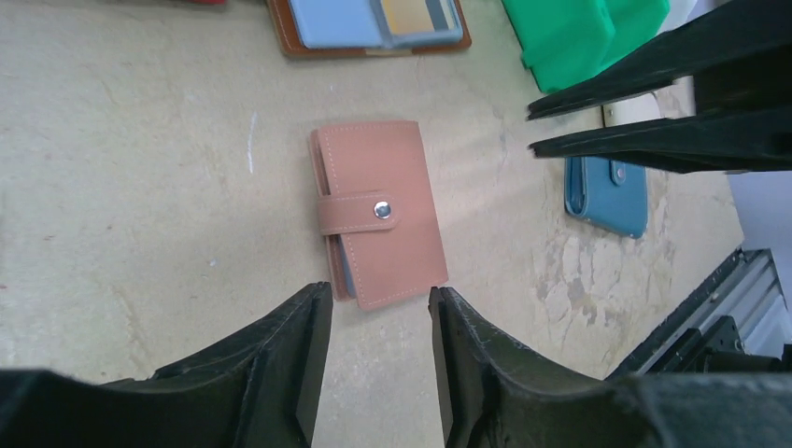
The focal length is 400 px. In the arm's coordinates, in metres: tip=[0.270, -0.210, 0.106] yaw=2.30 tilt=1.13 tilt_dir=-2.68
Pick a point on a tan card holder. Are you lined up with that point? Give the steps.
Tan card holder: pixel (377, 215)
Spot straight below the gripper: (304, 301)
Gap right in the picture: about 0.031 m
Gap up in the picture: about 0.048 m
Picture right, in the arm's axes = (cos(yaw), sin(yaw)) = (cos(2.30), sin(2.30)) = (-0.666, 0.746)
Picture up, in the arm's axes = (-sin(yaw), cos(yaw)) = (-0.746, -0.666)
Move = gap right * picture right + gap up * picture up = 0.031 * (-0.666, 0.746) + 0.048 * (-0.746, -0.666) = (-0.056, -0.009) m
Goal = tip + move = (0.270, -0.210) + (-0.056, -0.009) = (0.214, -0.219) m
Distance to move = sqrt((-0.056)^2 + (-0.009)^2) = 0.057 m
Lined up (within 0.02 m)? 0.057 >= 0.02, so no
